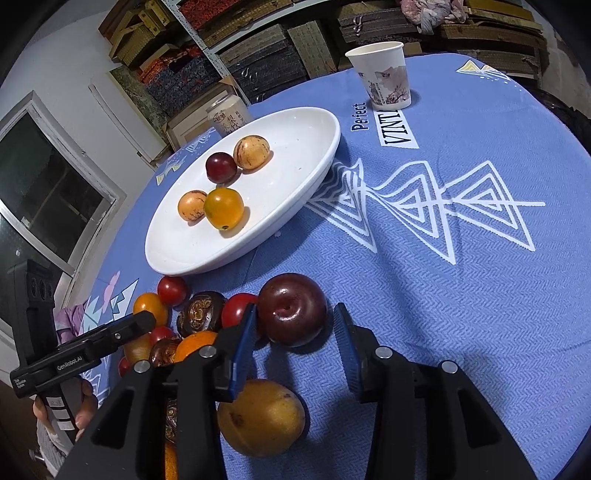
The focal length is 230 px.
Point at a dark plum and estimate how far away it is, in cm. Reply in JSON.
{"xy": [292, 310], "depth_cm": 11.2}
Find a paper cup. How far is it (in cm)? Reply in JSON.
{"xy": [382, 76], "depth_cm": 18.5}
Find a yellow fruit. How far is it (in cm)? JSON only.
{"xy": [260, 417], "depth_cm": 8.2}
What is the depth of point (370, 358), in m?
0.074
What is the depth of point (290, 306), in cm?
11.3
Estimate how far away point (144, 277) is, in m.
0.265
